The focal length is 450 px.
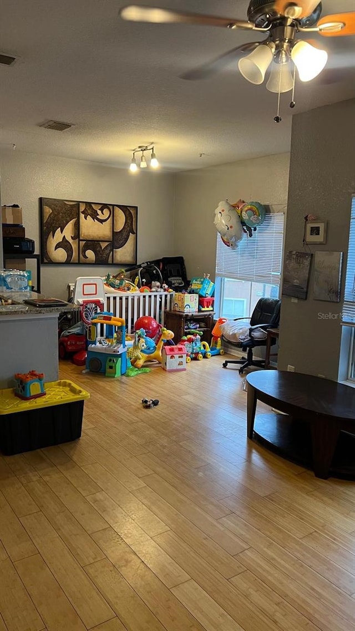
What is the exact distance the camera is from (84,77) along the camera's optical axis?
126 inches

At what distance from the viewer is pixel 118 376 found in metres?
5.25

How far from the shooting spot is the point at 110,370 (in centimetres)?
522

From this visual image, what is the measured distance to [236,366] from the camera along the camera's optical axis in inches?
233

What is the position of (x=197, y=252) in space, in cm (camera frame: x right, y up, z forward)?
(32, 100, 721)

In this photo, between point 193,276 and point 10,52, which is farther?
point 193,276

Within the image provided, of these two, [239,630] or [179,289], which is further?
[179,289]

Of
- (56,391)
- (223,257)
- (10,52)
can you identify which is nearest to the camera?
(10,52)

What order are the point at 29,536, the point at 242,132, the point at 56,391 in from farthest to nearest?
the point at 242,132
the point at 56,391
the point at 29,536

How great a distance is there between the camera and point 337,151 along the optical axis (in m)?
3.67

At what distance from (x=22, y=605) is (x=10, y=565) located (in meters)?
0.27

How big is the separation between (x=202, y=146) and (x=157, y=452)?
3.59m

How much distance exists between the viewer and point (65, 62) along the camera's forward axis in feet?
9.71

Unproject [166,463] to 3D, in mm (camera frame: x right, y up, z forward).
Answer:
(-75, -1027, 3148)

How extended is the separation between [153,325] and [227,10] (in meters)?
4.09

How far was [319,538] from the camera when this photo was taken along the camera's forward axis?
2387 mm

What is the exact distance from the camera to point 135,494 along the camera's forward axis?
108 inches

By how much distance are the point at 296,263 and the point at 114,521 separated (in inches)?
105

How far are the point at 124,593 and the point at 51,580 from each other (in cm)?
34

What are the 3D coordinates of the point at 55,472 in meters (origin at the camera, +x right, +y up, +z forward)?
(-0.80, -1.03, 2.98)

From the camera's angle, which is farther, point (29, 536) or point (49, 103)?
point (49, 103)

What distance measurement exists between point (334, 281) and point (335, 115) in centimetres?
133

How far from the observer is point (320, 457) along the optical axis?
9.64 feet
